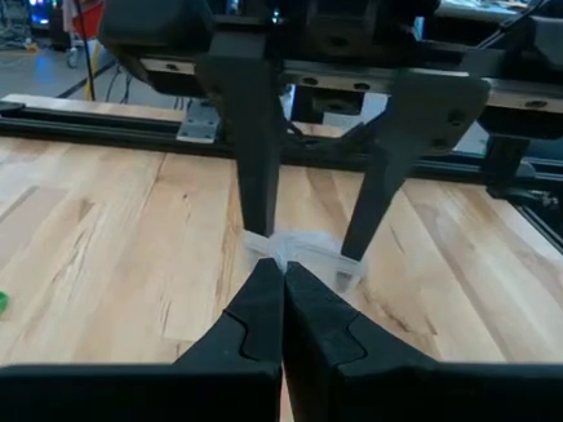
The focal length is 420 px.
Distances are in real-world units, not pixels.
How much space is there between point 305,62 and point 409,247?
322 millimetres

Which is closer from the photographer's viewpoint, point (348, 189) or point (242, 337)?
point (242, 337)

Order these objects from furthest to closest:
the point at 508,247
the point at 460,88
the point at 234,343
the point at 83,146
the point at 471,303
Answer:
the point at 83,146, the point at 508,247, the point at 471,303, the point at 460,88, the point at 234,343

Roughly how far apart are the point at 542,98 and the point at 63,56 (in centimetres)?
434.6

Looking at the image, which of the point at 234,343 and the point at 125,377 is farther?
the point at 234,343

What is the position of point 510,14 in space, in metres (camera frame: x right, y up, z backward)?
(0.422, 0.365, -0.813)

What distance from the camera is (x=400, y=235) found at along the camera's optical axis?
46.6 centimetres

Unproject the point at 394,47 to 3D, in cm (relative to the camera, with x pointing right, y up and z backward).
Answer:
(4.0, 6.0, -15.6)

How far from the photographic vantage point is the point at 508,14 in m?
0.812

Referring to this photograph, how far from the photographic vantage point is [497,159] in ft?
1.955

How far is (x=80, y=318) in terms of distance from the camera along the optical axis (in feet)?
0.971

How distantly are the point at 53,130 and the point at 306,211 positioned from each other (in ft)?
1.192

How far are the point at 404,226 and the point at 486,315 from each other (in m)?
0.137

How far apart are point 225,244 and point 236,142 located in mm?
256

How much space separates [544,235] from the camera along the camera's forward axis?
20.29 inches

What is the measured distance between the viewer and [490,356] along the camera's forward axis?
0.331 metres

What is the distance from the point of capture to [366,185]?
0.494 ft

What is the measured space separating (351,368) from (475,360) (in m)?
0.315

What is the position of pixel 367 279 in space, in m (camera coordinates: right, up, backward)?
(0.077, -0.062, -0.391)

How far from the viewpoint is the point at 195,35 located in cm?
15.7

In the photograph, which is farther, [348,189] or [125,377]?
[348,189]

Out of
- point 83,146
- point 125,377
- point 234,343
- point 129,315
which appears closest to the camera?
point 125,377

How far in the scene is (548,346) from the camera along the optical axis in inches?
13.87
